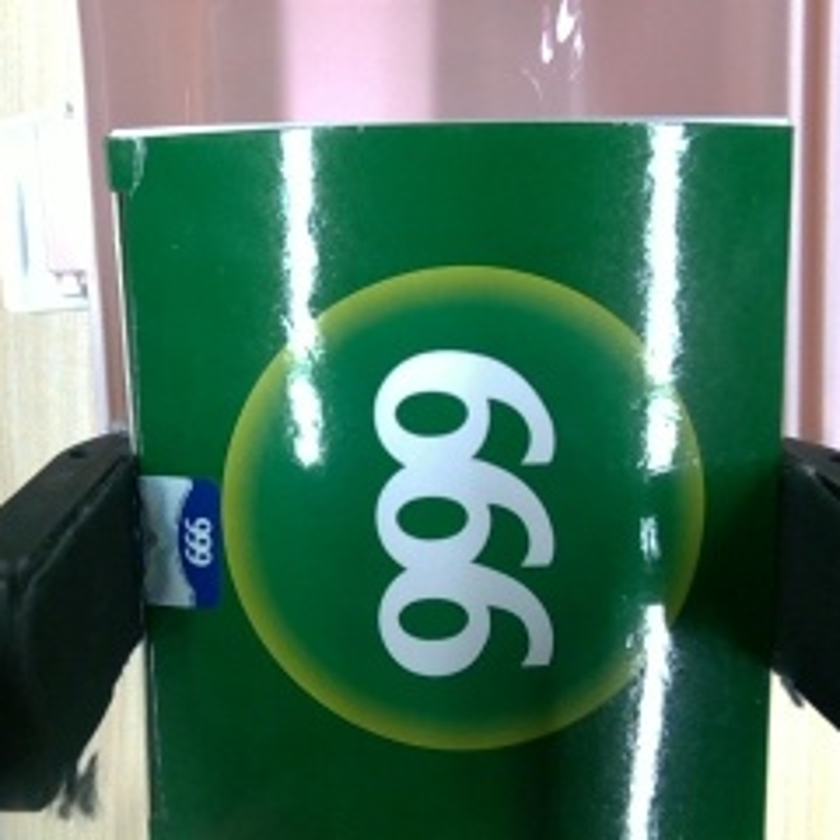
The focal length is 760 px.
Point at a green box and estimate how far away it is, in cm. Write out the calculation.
Position in the image: (456, 306)
Endpoints: (208, 481), (775, 481)
Size in the image = 775 - 208 = 567 px
Real size ≈ 6.3 cm
Distance from the camera = focal length * real size / size in the image = 760 * 6.3 / 567 = 8.4 cm
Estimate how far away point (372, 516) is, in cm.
8.3
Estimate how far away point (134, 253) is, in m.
0.083
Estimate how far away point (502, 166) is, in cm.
7.7
